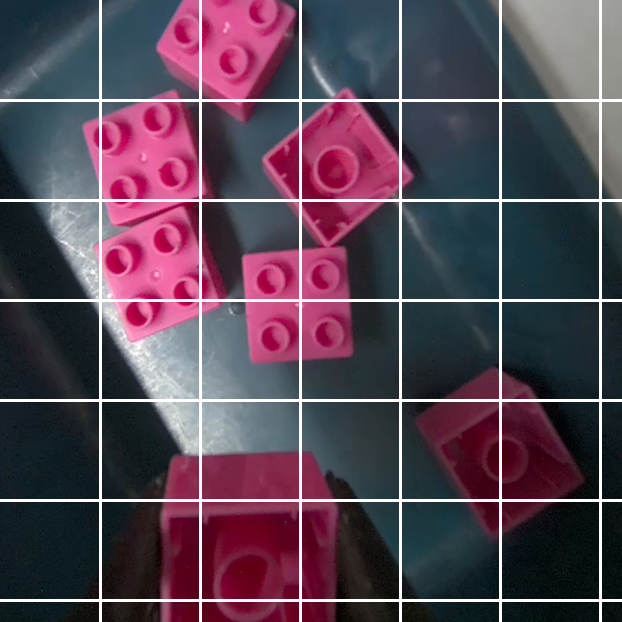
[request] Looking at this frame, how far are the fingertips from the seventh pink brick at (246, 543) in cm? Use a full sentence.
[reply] The gap between the jaw tips and the seventh pink brick at (246, 543) is about 1.6 centimeters.
